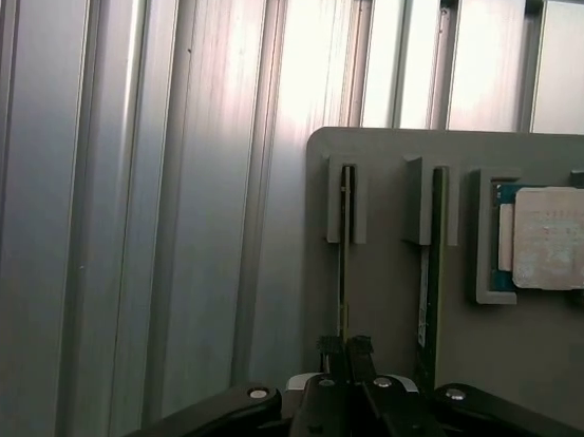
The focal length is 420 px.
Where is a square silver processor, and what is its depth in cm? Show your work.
Location: (559, 221)
Edges: (561, 187), (561, 289)
Apparent size = 289 - 187 = 102 px
Physical size: about 4.3 cm
Depth = focal length * physical size / apparent size = 420 * 4.3 / 102 = 17.7 cm
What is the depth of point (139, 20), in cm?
18.9
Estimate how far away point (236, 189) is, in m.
0.19
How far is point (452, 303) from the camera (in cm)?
18.6
